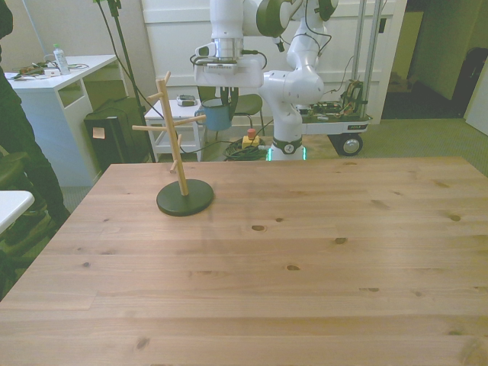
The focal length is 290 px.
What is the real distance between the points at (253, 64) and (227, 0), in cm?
16.1
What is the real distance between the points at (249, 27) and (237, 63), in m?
0.10
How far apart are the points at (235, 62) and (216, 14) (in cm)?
12.1
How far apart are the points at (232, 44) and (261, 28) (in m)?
0.09
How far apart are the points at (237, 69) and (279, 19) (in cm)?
16.2
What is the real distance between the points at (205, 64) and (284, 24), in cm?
23.9
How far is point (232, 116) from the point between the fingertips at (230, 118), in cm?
1.5
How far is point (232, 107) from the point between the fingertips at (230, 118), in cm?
3.9
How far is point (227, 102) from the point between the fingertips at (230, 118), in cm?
5.2
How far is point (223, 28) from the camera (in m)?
0.75
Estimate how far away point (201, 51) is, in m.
0.80
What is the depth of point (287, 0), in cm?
78.7
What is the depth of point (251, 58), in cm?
78.9
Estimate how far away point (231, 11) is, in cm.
73.0
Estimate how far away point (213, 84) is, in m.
0.85
